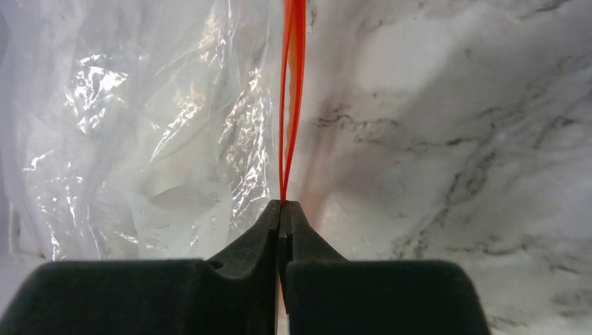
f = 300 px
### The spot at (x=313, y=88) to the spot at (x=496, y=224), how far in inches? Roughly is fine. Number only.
4

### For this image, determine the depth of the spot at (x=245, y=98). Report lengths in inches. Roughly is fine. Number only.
7

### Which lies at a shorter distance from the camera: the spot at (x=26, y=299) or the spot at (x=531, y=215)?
spot at (x=26, y=299)

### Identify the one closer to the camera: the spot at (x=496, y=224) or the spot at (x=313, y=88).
spot at (x=496, y=224)

